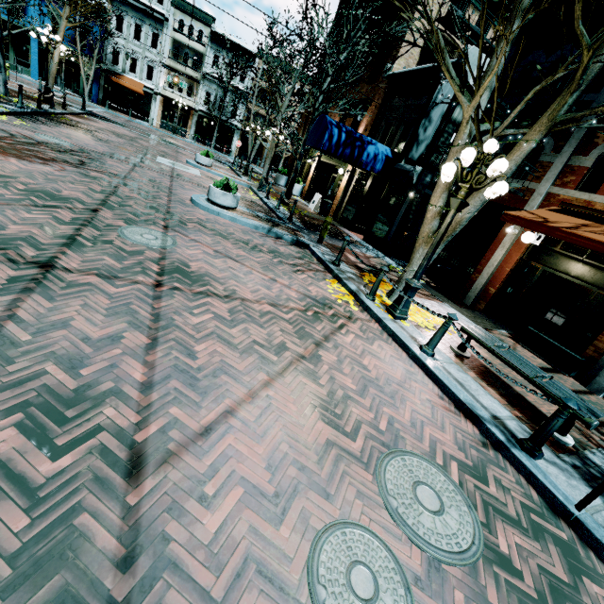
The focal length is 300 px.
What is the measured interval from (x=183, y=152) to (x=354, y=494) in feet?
81.9

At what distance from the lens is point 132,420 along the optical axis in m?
2.46

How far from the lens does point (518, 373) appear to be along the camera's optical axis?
5.17m

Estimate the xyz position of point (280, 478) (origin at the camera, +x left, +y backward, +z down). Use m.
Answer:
(0.17, -2.49, 1.46)

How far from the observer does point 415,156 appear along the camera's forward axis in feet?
39.4

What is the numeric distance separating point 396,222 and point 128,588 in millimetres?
13699

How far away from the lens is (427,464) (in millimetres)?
3221

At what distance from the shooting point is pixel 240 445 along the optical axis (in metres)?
2.61

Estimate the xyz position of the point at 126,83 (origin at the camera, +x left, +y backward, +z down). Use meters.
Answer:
(18.10, -31.22, -22.58)

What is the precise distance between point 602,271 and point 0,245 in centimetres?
1248

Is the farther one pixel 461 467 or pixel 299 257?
pixel 299 257

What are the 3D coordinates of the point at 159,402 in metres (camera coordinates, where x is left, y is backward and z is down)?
(1.27, -2.71, 0.90)

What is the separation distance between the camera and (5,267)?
11.7ft

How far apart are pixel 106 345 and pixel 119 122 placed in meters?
29.1

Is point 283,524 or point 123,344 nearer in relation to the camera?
point 283,524

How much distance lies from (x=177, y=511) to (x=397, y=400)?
9.76ft

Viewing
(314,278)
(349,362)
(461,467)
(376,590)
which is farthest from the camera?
(314,278)

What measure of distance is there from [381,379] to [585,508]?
251 cm

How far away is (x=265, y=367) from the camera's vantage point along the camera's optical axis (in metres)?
3.69

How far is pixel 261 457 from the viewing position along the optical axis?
2.60 metres

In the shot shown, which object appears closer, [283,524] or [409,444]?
[283,524]

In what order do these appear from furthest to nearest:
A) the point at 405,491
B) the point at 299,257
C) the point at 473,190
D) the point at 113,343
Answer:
the point at 299,257 → the point at 473,190 → the point at 113,343 → the point at 405,491

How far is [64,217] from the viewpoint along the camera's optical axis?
17.4ft
